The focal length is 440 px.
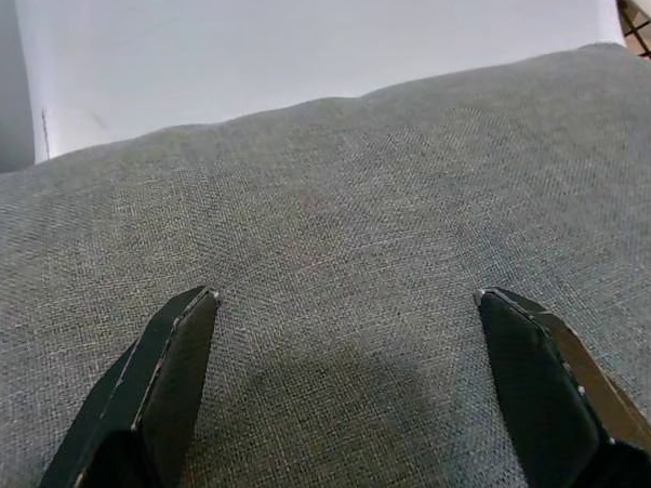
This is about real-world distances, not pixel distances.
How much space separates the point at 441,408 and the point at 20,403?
0.09 m

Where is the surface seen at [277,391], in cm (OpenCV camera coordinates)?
(-1.1, 3.3, 9.7)

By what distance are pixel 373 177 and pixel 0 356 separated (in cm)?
10.6

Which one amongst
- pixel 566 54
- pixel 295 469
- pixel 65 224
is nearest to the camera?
pixel 295 469

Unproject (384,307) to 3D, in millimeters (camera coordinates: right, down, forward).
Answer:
(14, 16, 108)

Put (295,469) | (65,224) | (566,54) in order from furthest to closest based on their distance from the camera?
(566,54)
(65,224)
(295,469)

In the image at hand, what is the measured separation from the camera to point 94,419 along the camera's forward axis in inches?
2.58

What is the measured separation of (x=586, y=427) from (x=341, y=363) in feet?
0.16

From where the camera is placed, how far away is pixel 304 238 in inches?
4.71

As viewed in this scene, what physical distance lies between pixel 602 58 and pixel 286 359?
0.19 m

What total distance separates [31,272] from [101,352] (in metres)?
0.03

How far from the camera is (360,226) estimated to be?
12.2 centimetres

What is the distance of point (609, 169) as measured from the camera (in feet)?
0.45

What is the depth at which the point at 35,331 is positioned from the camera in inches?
3.98

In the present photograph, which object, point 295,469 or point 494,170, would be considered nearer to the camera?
point 295,469

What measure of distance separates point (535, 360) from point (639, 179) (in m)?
0.09

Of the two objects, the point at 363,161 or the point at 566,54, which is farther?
the point at 566,54

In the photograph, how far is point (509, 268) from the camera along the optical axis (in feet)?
0.38

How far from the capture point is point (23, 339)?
0.332ft

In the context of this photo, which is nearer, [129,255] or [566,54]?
[129,255]

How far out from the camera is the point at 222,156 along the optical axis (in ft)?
0.45

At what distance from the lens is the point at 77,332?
0.10m

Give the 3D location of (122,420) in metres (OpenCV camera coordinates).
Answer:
(-0.030, 0.026, 0.065)
